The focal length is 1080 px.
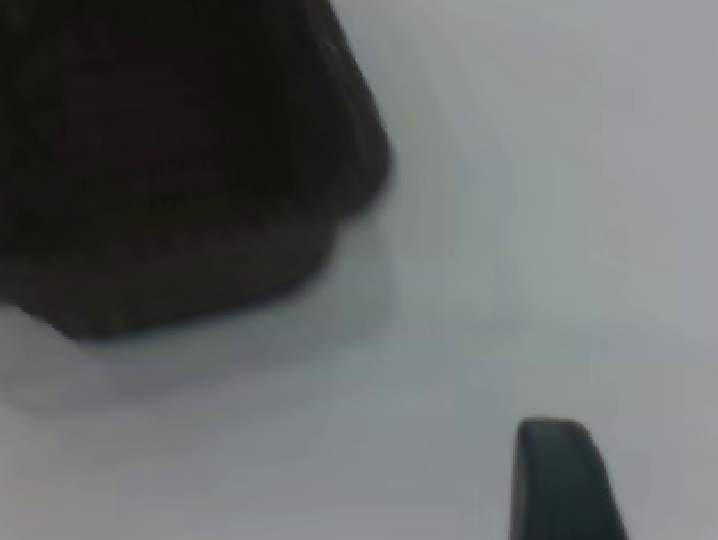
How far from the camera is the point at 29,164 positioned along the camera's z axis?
55.8 centimetres

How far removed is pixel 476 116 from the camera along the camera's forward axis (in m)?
0.617

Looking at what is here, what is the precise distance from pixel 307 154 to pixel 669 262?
19.6 cm

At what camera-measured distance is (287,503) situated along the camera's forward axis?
1.577 feet

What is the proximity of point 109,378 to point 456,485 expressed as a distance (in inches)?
6.63

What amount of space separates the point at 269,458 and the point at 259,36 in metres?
0.223

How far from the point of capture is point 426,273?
55.4cm

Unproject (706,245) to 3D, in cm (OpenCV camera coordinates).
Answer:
(18.1, -1.3, 57.3)

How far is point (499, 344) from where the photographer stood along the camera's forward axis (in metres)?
0.532

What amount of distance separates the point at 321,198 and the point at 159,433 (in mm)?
143

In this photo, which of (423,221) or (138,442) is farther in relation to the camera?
(423,221)

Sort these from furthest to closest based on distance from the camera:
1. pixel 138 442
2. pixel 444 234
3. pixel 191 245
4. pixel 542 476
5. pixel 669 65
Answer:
pixel 669 65 → pixel 444 234 → pixel 138 442 → pixel 191 245 → pixel 542 476

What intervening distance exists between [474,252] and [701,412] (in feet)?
0.438

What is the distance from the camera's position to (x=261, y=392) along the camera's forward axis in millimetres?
511

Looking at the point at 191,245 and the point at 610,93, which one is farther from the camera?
the point at 610,93

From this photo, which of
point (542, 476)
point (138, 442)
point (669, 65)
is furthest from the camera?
point (669, 65)

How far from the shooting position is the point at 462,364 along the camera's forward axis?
0.525 meters

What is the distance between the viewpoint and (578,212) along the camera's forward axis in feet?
1.906

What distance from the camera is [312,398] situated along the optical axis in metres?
0.510

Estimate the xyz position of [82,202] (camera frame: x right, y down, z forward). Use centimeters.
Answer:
(-14.1, -3.5, 55.0)

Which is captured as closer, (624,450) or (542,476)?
(542,476)

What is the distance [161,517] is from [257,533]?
0.042 metres

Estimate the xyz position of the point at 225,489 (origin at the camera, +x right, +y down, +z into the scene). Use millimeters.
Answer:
(-59, 97, 483)
